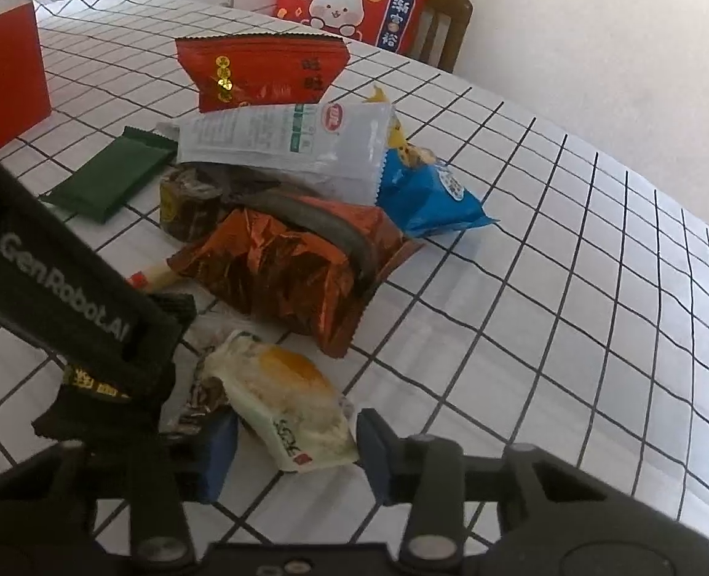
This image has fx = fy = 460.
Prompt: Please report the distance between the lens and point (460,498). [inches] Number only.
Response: 2.8

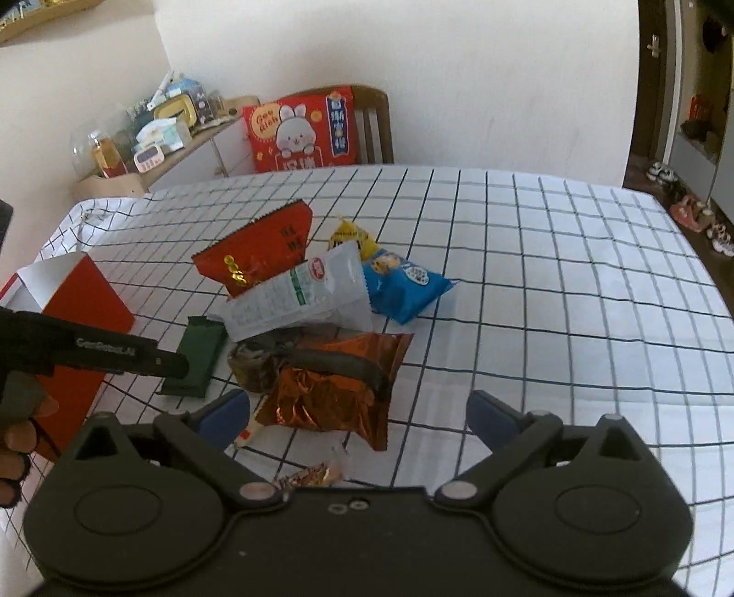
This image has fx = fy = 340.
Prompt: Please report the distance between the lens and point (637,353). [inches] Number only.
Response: 8.3

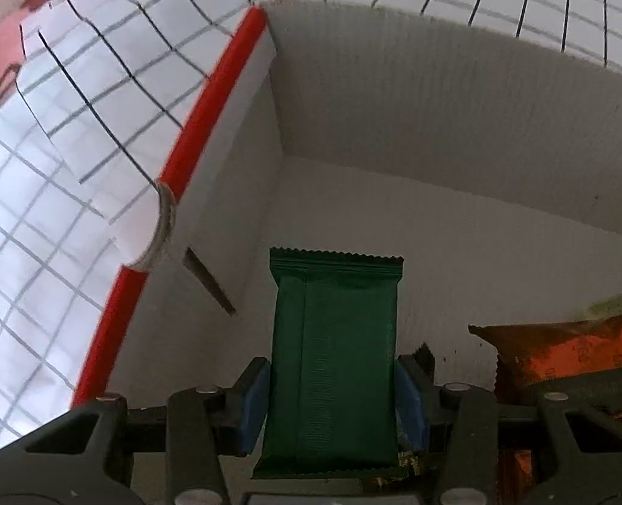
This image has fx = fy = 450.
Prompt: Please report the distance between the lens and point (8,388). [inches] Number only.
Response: 8.4

